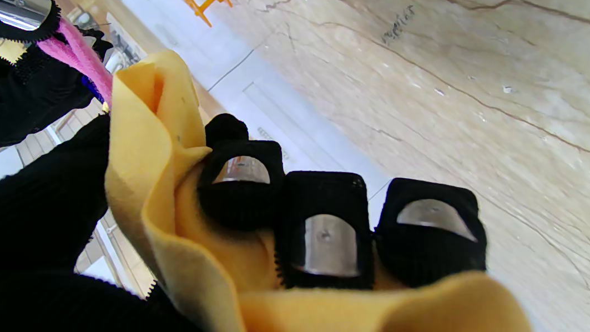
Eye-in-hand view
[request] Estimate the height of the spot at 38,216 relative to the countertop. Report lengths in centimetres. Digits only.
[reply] 14.1
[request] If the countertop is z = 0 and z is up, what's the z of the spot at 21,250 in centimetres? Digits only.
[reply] 14.5
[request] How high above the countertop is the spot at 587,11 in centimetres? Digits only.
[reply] 0.0
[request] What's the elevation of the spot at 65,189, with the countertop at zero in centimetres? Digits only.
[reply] 13.8
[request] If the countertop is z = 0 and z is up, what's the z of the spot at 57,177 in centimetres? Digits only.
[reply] 13.8
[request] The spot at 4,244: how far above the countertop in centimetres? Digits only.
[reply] 14.5
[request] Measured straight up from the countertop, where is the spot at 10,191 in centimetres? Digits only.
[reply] 14.2
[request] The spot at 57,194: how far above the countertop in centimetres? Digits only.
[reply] 13.9
